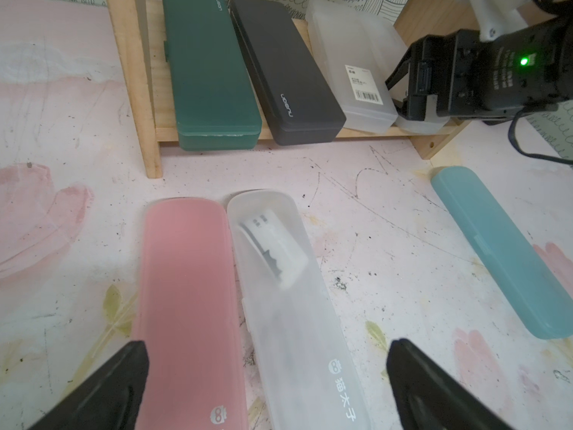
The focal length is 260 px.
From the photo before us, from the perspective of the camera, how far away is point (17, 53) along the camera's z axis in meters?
0.28

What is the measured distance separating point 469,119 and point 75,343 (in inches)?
14.91

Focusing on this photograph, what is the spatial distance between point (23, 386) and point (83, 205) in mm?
132

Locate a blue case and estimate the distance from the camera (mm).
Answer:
(503, 251), 337 mm

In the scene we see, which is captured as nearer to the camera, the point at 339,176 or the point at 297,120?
the point at 297,120

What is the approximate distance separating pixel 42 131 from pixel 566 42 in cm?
43.6

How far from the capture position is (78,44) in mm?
309

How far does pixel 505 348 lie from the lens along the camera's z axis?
11.46 inches

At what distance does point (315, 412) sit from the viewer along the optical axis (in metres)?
0.21

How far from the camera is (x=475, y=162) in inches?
17.72

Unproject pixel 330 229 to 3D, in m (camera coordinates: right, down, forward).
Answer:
(0.048, 0.015, 0.295)

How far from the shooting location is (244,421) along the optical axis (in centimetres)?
18.0

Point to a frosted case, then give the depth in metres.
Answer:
(287, 322), 0.232 metres

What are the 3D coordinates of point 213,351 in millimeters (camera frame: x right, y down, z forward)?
(-56, 95, 190)

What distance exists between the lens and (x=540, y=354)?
301 mm

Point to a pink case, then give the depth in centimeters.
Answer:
(189, 287), 20.6 centimeters

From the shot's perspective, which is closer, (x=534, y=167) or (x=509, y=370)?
(x=509, y=370)

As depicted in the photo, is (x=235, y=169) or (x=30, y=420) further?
(x=235, y=169)

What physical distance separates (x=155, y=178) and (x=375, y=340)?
264 mm

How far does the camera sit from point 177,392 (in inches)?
6.78
